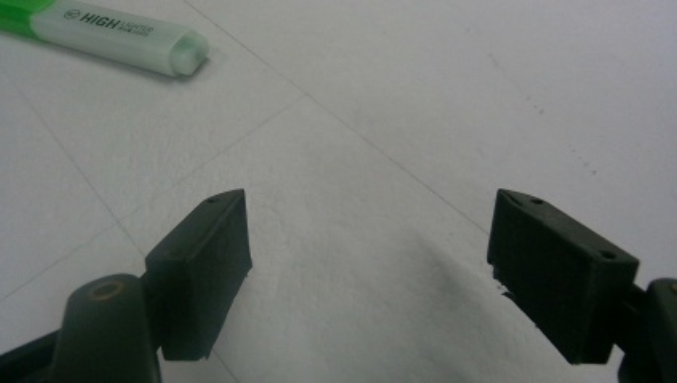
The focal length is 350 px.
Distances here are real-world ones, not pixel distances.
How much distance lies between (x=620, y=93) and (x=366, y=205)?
0.468ft

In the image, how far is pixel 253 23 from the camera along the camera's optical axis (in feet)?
0.608

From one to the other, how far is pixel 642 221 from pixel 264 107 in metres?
0.160

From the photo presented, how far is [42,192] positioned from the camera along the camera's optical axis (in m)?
0.130

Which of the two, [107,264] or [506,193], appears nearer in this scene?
[506,193]

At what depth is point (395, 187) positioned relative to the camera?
0.137 meters

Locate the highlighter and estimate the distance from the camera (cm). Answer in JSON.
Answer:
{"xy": [110, 37], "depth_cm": 15.5}

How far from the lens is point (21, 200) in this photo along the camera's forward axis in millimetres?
128

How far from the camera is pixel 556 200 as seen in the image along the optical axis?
0.449ft

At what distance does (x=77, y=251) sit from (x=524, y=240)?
0.459 feet

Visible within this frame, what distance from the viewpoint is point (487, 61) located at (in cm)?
17.6

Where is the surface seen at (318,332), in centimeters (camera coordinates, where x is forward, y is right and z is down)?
(10.9, -0.6, 4.5)

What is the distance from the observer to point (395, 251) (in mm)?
123

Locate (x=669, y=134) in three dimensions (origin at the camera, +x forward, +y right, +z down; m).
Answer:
(0.156, 0.150, -0.025)

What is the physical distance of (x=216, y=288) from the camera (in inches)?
2.93

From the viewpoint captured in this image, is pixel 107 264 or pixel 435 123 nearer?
pixel 107 264

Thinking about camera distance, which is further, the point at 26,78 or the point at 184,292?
the point at 26,78

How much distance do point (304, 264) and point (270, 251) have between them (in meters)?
0.013
